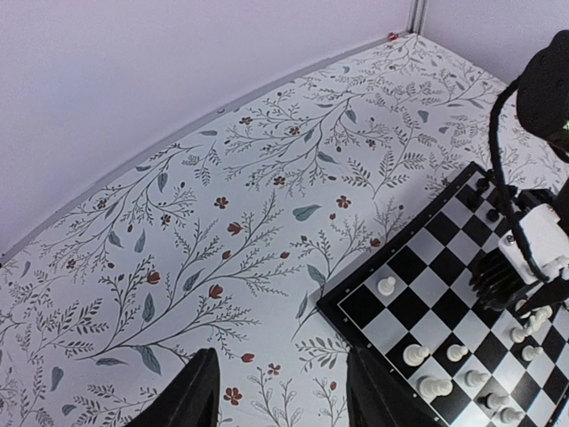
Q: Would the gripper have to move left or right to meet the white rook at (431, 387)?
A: Right
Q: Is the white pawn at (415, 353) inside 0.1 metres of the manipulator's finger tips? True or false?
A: False
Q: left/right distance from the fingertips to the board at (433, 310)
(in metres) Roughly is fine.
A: 0.14 metres right
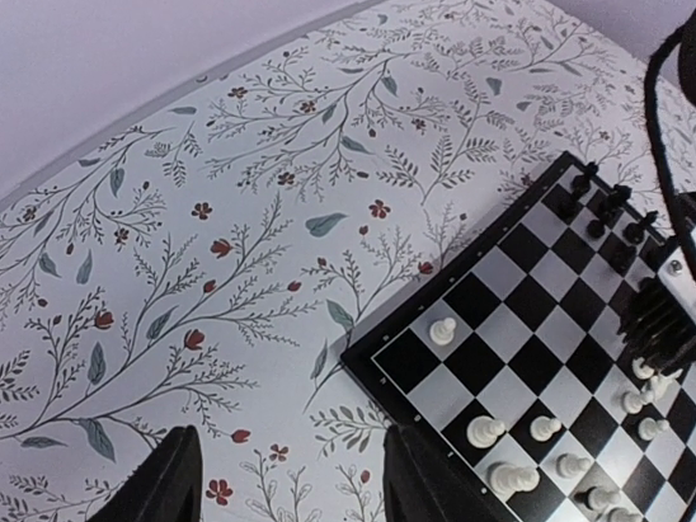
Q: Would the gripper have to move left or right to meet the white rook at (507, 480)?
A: Right
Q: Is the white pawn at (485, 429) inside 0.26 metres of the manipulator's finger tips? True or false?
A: True
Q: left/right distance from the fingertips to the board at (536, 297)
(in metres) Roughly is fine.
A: 0.17 metres right
